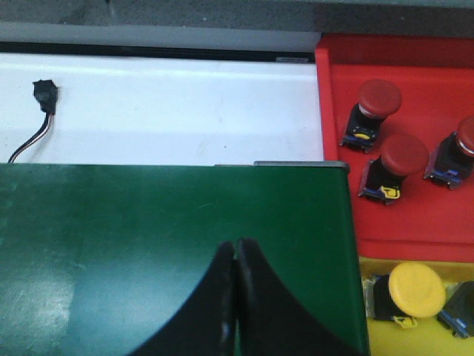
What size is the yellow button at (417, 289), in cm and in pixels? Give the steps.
Physical size ≈ 3.7 cm
Edges: (389, 289), (444, 289)
Apparent size = 444 - 389 = 55 px
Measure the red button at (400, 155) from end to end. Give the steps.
Physical size ≈ 3.6 cm
Edges: (381, 155), (428, 155)
Apparent size = 428 - 381 = 47 px
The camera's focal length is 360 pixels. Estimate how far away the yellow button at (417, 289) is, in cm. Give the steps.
Distance from the camera = focal length * physical size / apparent size = 360 * 3.7 / 55 = 24.2 cm
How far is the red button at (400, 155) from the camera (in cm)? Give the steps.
Distance from the camera = focal length * physical size / apparent size = 360 * 3.6 / 47 = 27.6 cm
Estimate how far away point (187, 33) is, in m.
0.404
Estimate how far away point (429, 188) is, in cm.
36.1
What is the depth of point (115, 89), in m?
0.414
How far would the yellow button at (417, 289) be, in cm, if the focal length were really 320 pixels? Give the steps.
Distance from the camera = focal length * physical size / apparent size = 320 * 3.7 / 55 = 21.5 cm
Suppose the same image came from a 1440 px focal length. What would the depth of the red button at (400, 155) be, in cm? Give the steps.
Distance from the camera = focal length * physical size / apparent size = 1440 * 3.6 / 47 = 110.3 cm
